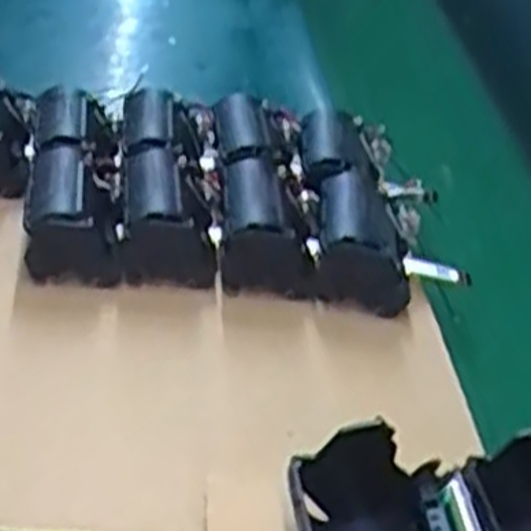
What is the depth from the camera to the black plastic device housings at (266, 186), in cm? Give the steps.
Opposite edges: (258, 99), (268, 291)
Physical size parallel to the image plane ≈ 10.1 cm
Size in pixels = √((268 − 258)² + (291 − 99)²) = 192 px
Focal length ≈ 1000 px
Distance = focal length × physical size / size in pixels = 1000 × 10.1 / 192 = 52.6 cm
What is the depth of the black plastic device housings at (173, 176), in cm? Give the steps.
Opposite edges: (169, 92), (165, 281)
Physical size parallel to the image plane ≈ 10.0 cm
Size in pixels = √((169 − 165)² + (281 − 92)²) = 189 px
Distance = focal length × physical size / size in pixels = 1000 × 10.0 / 189 = 52.9 cm
